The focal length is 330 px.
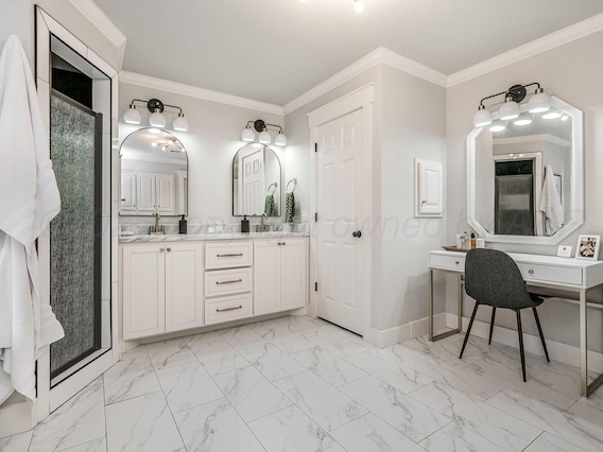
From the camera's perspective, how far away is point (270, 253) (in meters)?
3.24

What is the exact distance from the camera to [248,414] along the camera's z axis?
1.73m

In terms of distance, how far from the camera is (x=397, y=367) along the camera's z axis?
88.8 inches

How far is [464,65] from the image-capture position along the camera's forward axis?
281 centimetres

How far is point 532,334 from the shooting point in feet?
8.14

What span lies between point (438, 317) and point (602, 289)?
49.6 inches

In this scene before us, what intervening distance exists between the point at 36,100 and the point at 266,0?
138 cm

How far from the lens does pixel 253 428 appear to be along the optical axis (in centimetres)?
161

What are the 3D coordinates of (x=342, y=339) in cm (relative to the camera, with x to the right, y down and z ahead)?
(36, 99, 283)

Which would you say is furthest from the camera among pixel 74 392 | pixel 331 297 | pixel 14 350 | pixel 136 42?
pixel 331 297

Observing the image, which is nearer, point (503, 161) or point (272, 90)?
point (503, 161)

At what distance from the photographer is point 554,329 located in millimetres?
2369

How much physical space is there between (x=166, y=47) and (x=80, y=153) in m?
1.08

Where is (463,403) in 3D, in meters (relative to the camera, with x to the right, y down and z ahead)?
(0.90, 0.99, 1.78)

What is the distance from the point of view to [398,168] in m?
2.74

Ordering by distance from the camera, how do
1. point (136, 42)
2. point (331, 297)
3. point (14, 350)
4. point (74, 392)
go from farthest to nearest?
point (331, 297), point (136, 42), point (74, 392), point (14, 350)

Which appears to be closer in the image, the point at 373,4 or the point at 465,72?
the point at 373,4

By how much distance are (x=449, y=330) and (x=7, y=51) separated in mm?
3527

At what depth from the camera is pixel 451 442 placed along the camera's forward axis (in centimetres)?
147

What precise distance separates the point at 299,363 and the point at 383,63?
2430 millimetres

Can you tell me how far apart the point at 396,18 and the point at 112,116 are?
2.09m

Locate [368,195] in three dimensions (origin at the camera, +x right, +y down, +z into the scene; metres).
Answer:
(0.57, -0.26, 2.73)

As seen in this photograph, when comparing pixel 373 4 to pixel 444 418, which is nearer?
pixel 444 418
